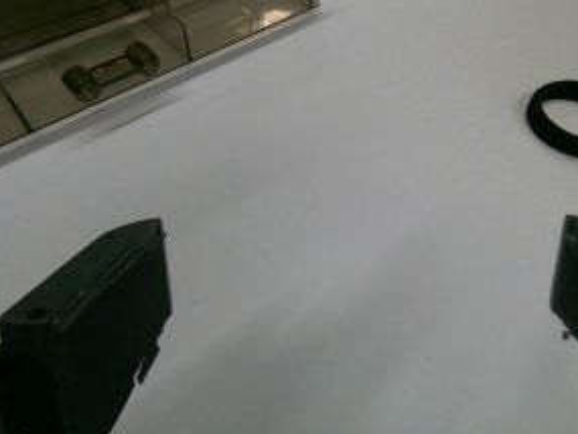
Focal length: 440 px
Query: Guess how far the small dumbbell-shaped metal handle at column 108, row 71 is from the lens.
Result: About 171 mm
Query: Guess how far the spot at column 512, row 163 is from the lens.
Result: About 174 mm
Query: Guess how far the spot at column 576, row 195 is from the lens.
Result: About 164 mm
Query: Guess how far the spot at column 74, row 177 is from the lens.
Result: About 168 mm
Query: Guess how far the spot at column 408, row 39 is from the lens.
Result: About 222 mm
Query: Guess how far the spot at column 299, row 134 is from the lens.
Result: About 182 mm
